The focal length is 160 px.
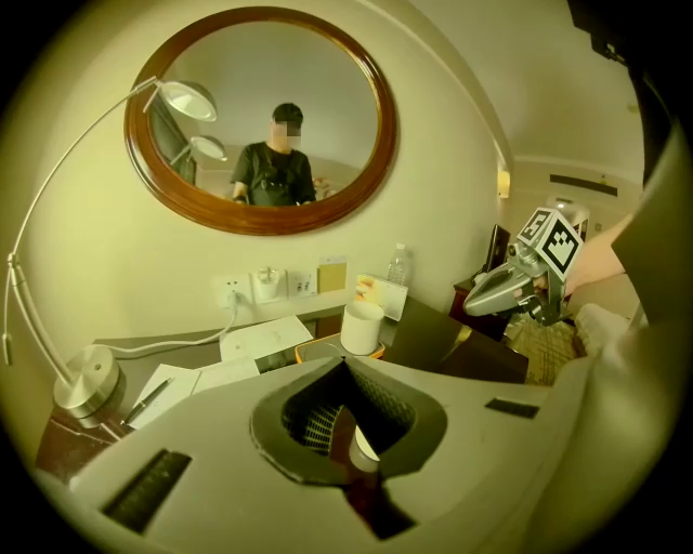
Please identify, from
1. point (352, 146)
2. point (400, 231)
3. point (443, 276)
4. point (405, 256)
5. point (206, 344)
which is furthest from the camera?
point (443, 276)

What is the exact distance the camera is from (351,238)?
0.521 metres

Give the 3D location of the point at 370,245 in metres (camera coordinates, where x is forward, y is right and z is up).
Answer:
(0.568, 0.108, 0.103)

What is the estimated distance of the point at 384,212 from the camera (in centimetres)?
56.1

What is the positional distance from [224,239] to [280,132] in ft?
0.986

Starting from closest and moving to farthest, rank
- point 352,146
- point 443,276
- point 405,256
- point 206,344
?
1. point 206,344
2. point 352,146
3. point 405,256
4. point 443,276

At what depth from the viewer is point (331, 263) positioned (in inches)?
20.08

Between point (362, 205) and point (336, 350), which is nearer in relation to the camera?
point (336, 350)

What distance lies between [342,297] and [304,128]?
0.526 meters

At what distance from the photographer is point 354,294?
0.590m

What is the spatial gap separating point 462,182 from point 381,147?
76.9 centimetres

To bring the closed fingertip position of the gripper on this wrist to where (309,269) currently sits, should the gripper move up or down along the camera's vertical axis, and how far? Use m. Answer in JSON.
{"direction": "up", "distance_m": 0.066}

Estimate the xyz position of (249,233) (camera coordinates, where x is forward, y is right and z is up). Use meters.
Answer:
(0.345, -0.208, 0.095)

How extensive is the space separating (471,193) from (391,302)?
1132 millimetres

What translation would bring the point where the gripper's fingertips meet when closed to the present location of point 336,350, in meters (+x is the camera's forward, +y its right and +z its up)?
(0.225, -0.016, -0.111)

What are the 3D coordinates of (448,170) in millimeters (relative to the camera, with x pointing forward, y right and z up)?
(713, 595, 570)

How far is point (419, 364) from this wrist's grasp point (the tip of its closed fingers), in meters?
0.309

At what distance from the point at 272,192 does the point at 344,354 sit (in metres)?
0.406

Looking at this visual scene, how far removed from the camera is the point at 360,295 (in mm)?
566

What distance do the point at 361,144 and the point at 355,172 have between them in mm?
102

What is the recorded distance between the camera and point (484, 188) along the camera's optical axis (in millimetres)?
1076

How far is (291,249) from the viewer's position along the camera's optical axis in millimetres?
432

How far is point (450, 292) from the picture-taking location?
1.100 meters

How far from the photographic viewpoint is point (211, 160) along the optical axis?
0.264 metres

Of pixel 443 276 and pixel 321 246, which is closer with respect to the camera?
pixel 321 246

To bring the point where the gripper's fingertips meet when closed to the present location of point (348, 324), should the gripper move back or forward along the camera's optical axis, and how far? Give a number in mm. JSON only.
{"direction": "forward", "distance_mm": 206}
